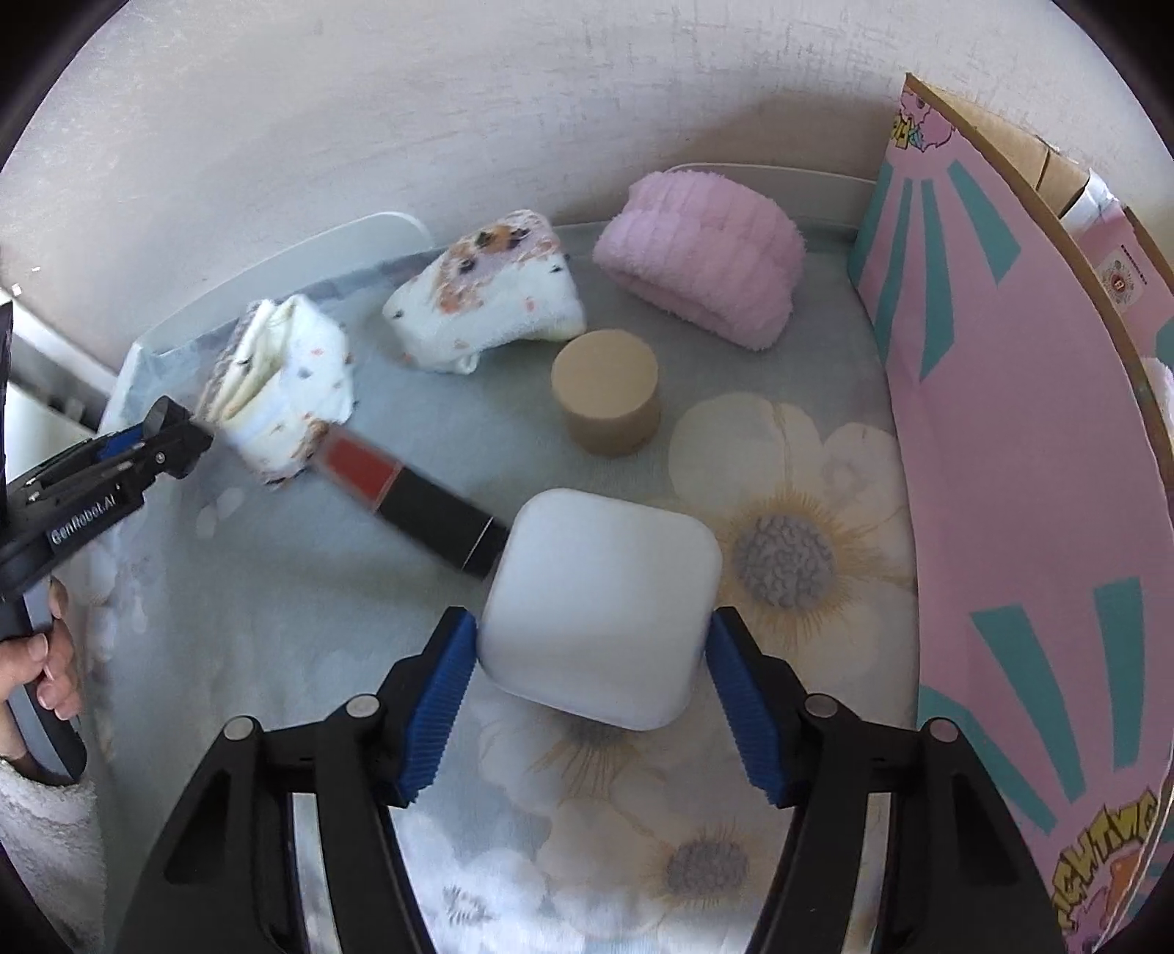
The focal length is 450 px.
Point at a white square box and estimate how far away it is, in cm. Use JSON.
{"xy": [601, 606], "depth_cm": 11.7}
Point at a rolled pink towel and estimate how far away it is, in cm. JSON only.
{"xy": [700, 261], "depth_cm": 13.9}
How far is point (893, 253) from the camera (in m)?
0.131
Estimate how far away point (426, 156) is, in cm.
14.9
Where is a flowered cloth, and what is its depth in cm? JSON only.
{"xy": [777, 558], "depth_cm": 14.4}
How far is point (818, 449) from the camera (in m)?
0.152
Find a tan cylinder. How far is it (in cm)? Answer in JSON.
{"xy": [608, 401], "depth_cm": 13.6}
